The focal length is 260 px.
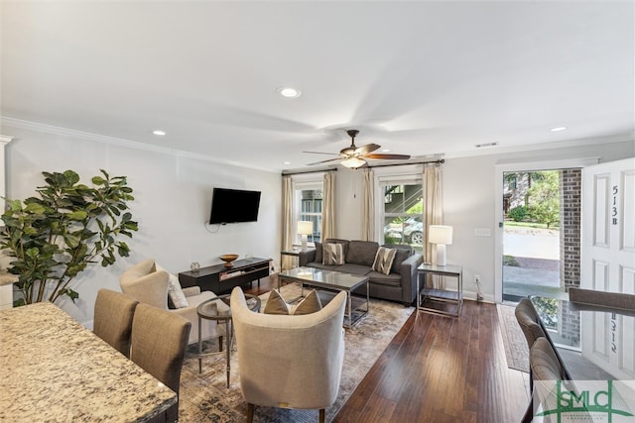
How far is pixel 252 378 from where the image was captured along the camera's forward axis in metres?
1.69

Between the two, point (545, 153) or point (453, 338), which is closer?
point (453, 338)

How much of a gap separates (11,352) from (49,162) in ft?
9.82

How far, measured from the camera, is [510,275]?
5.57 metres

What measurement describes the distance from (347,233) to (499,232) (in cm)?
273

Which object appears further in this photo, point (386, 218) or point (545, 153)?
point (386, 218)

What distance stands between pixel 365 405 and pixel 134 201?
12.6 ft

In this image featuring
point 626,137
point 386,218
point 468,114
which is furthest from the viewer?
point 386,218

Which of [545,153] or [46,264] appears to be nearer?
[46,264]

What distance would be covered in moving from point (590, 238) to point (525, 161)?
4.34 feet

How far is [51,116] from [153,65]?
1.88m

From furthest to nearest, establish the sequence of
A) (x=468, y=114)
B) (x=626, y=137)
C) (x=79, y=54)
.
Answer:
(x=626, y=137) → (x=468, y=114) → (x=79, y=54)

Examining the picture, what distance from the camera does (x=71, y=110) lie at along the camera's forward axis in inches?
99.5

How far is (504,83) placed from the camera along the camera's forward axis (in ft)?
6.55

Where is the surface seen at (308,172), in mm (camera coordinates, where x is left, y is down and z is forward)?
(224, -921, 6160)

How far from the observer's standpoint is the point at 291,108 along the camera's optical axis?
2.48 meters

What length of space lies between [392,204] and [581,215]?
2.77 m

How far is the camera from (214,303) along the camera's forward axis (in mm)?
2447

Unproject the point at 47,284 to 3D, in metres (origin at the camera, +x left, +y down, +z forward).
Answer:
(3.15, 0.86, 3.02)

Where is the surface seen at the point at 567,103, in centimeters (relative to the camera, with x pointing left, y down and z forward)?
(-229, -99, 237)

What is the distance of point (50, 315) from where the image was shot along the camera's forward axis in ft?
4.64

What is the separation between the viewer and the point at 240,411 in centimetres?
196

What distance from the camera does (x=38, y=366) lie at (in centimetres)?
94
